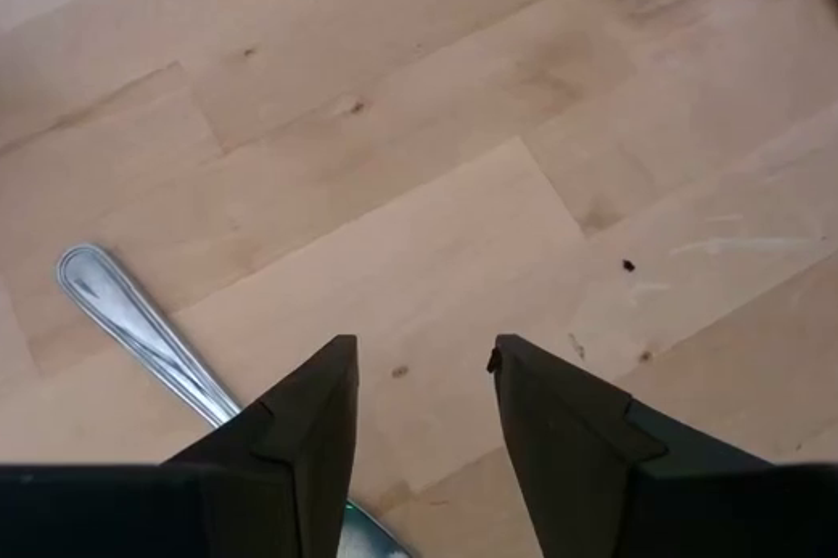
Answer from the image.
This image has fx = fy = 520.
(1) Along the gripper's pointing direction, how far is the fingertip plane from the utensil handle @ 145,333?
(A) 2.7 inches
(B) 9.8 inches
(C) 5.1 inches
Solution: A
(2) Relative to my gripper, is the utensil handle @ 145,333 on the left or the right?
(A) left
(B) right
Solution: A
